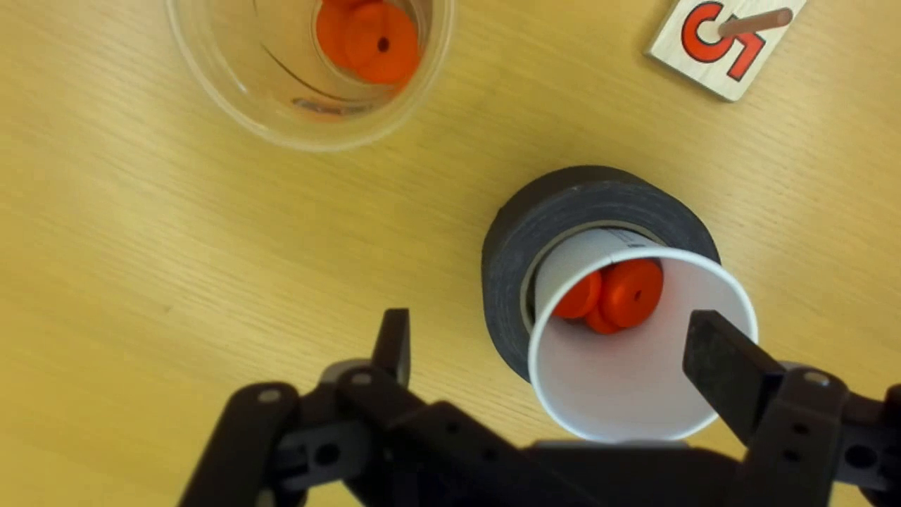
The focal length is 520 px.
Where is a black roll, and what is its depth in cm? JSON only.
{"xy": [583, 198], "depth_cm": 24.6}
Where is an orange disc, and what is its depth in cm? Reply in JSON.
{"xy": [633, 279], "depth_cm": 25.8}
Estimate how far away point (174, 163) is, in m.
0.296
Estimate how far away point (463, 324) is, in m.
0.324
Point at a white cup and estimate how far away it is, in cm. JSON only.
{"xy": [617, 393], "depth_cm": 24.0}
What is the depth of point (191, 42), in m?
0.173
